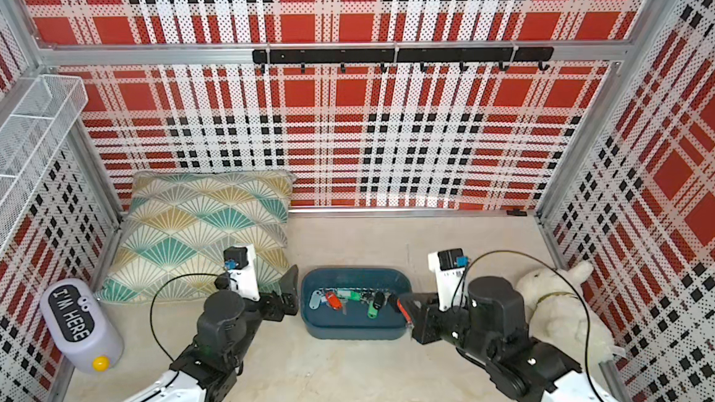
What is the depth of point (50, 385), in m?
0.974
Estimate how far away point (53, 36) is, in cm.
90.2
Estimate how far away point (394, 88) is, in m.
1.008
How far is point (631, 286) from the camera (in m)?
0.953
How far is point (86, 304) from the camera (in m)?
0.923
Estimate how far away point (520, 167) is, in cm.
118.7
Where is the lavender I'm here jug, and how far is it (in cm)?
(86, 337), 87.6 cm
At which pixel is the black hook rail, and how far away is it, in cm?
(503, 55), 90.1 cm
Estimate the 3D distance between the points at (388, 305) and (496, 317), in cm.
46.9
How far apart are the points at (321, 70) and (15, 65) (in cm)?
60.2
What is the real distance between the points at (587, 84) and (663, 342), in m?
0.559
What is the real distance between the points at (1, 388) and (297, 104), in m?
0.823
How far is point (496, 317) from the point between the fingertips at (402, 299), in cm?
22.3
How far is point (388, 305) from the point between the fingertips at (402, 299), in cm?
26.0
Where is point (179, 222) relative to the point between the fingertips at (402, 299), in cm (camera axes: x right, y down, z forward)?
-44.8, -14.8, 19.7
